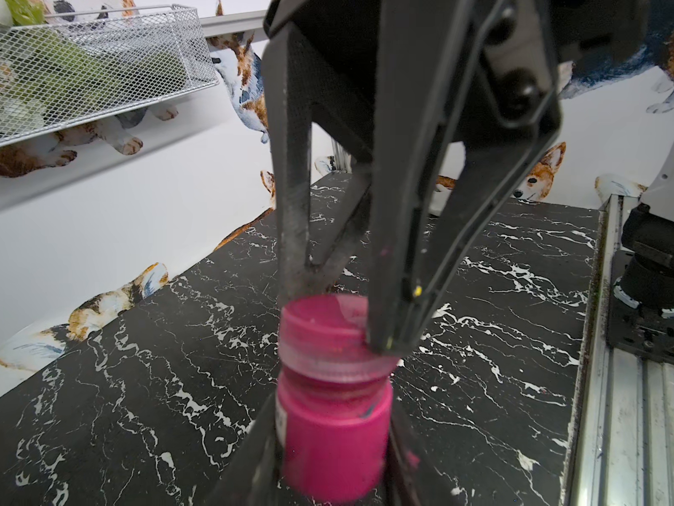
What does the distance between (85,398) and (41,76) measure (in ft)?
1.400

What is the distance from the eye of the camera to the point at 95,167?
0.520 m

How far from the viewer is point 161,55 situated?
46.8cm

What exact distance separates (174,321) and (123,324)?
0.356 ft

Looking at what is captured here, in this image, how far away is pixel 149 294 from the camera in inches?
25.00

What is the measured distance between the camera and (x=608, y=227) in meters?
0.543

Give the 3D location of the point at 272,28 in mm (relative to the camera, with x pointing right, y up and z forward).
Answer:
(-20, 64, 85)

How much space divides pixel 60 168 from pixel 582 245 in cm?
93.2

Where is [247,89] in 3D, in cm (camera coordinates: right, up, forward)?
(-23.0, 39.0, 71.1)

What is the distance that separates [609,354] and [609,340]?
0.71 inches

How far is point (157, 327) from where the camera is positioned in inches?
20.40

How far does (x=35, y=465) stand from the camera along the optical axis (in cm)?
36.5

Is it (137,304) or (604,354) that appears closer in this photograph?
(604,354)

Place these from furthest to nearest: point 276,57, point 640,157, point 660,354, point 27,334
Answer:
point 640,157 → point 27,334 → point 660,354 → point 276,57

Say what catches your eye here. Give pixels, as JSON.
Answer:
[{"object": "magenta paint jar", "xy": [333, 437]}, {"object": "lid", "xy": [322, 333]}]

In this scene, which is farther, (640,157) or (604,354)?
(640,157)

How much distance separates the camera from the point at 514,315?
0.426 meters

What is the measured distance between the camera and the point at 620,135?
0.557 metres
